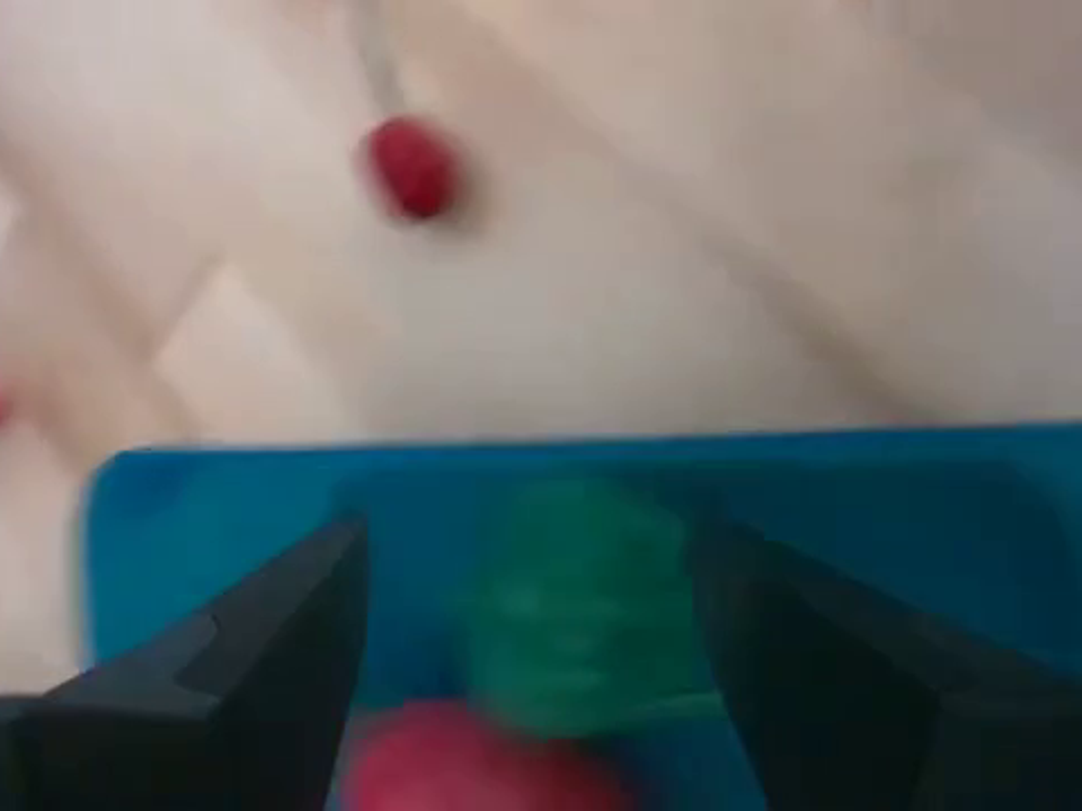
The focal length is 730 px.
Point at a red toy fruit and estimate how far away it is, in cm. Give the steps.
Pixel: (438, 762)
Edge pixels: (352, 756), (584, 756)
Apparent size = 584 - 352 = 232 px
True size ~ 4.6 cm
Depth = focal length * true size / apparent size = 730 * 4.6 / 232 = 14.5 cm
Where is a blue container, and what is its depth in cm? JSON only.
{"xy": [1020, 528], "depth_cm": 12.4}
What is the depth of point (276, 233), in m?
0.201
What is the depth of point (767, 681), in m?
0.083
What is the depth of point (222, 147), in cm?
20.7
